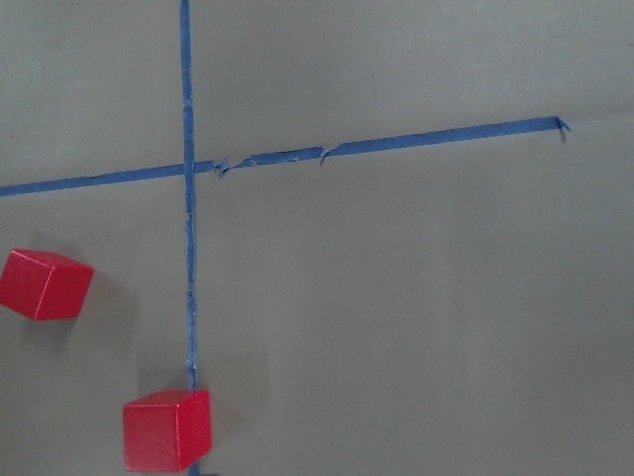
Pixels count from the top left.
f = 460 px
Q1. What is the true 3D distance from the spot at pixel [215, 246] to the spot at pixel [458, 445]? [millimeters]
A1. 252

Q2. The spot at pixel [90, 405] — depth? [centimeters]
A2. 41.5

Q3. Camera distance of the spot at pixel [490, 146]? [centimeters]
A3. 35.7

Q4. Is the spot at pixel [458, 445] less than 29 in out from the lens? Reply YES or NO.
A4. YES

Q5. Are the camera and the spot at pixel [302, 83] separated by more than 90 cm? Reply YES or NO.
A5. NO

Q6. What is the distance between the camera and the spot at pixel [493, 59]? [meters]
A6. 0.364

